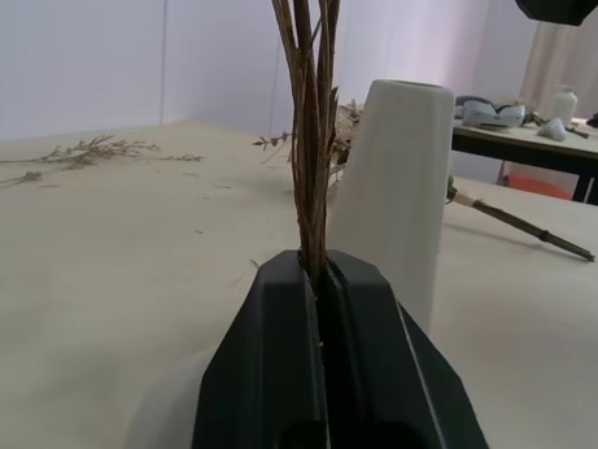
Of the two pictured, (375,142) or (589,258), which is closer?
(375,142)

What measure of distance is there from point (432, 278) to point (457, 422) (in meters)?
0.217

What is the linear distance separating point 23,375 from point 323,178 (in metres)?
0.218

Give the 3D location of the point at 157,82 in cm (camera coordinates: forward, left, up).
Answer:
(89.1, 24.7, 24.7)

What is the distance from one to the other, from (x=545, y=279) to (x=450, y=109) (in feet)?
0.832

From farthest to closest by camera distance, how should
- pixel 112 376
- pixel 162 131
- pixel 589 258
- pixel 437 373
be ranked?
pixel 162 131
pixel 589 258
pixel 112 376
pixel 437 373

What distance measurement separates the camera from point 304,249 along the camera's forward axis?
0.094 m

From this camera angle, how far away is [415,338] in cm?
7.1

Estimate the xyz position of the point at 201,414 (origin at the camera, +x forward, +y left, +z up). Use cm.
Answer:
(6.2, 1.2, -2.3)

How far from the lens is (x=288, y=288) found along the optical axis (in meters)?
0.077

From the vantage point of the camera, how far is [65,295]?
1.042 feet

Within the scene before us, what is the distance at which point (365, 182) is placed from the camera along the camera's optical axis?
270 mm

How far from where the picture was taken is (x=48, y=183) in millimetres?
527

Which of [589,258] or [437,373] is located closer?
[437,373]

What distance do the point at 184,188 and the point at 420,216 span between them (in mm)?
359

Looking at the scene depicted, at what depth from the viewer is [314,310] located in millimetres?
74

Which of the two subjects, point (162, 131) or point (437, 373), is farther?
point (162, 131)

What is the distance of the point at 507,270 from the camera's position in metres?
0.451

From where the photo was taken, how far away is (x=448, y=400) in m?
0.064

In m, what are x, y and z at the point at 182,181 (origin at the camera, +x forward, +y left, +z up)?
(0.593, 0.135, 0.050)

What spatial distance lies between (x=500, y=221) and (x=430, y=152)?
302mm

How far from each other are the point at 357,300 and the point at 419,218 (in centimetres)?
19.5

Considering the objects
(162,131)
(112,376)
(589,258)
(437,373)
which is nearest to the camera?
(437,373)
